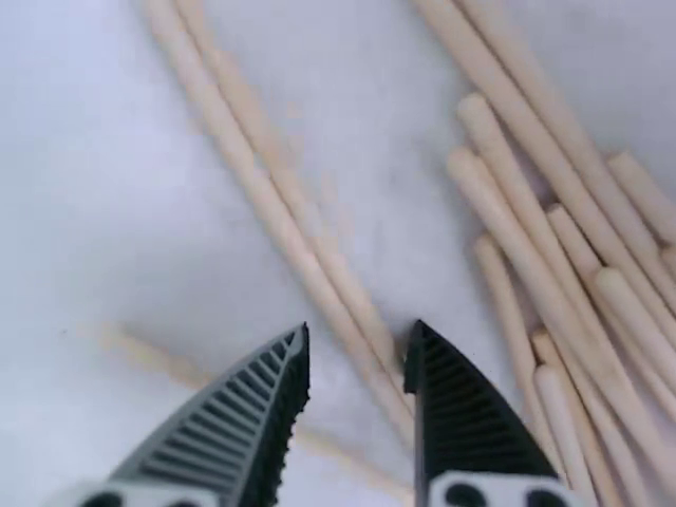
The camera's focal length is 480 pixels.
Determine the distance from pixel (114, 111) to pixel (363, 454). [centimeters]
11.5
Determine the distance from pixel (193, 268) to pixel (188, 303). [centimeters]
1.0
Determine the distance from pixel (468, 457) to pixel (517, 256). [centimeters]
4.8
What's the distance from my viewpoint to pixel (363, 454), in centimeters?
14.5
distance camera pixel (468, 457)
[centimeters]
8.5
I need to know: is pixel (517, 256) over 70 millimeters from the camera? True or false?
True
